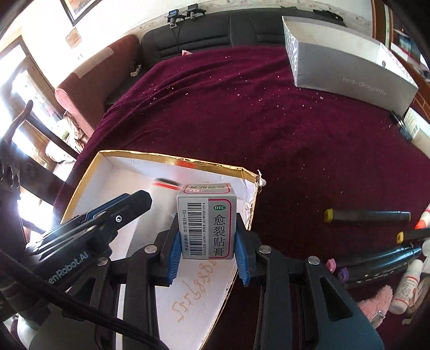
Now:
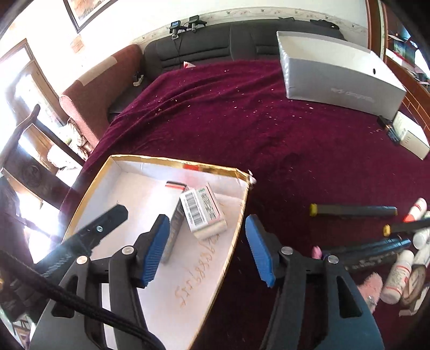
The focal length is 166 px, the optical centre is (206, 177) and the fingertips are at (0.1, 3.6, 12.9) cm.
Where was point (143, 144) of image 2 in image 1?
[137, 137]
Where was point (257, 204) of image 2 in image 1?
[265, 207]
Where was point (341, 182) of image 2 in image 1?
[354, 182]
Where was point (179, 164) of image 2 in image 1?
[174, 160]
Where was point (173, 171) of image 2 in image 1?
[167, 168]
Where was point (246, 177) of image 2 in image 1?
[254, 178]
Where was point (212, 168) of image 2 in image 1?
[213, 167]
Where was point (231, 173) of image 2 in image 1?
[236, 172]
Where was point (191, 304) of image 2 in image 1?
[191, 320]
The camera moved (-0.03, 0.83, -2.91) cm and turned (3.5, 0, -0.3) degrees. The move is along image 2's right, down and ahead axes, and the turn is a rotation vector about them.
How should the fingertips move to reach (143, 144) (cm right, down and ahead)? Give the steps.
Match in image 1: (137, 137)
Lens distortion: small
With the camera's turn undone = (137, 137) rotated by (-3.5, 0, 0.3) degrees = (138, 147)
Disparity in x = 138 - 143 = -5 px, too small to triangulate
Depth by eye ≈ 29.7 cm
Right of the camera ≈ -12.0 cm
Down from the camera ≈ -6.2 cm
From the fingertips = (right, down, depth) - fingertips = (-12.0, -6.2, 29.7) - (0.1, 3.6, 12.9) = (-12.1, -9.8, 16.8) cm
Is that point where the fingertips would close? no
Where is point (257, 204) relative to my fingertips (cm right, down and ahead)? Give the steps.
Match in image 1: (265, 207)
Lens distortion: small
With the camera's turn undone = (265, 207) rotated by (-3.5, 0, 0.3) degrees = (266, 218)
Disparity in y = 218 - 204 = 14 px
Pixels from centre = 218 - 177 = 41 px
Depth = (focal length · move down - pixels from centre · move ahead) / disparity = (166 · 0.83 - 41 · (-2.91)) / 14 = (137.78 - (-119.31)) / 14 = 257.09 / 14 = 18.4 cm
Right of the camera ≈ 5.9 cm
Down from the camera ≈ 3.2 cm
From the fingertips = (right, down, depth) - fingertips = (5.9, 3.2, 18.4) - (0.1, 3.6, 12.9) = (5.8, -0.4, 5.5) cm
Is that point where the fingertips would close? no
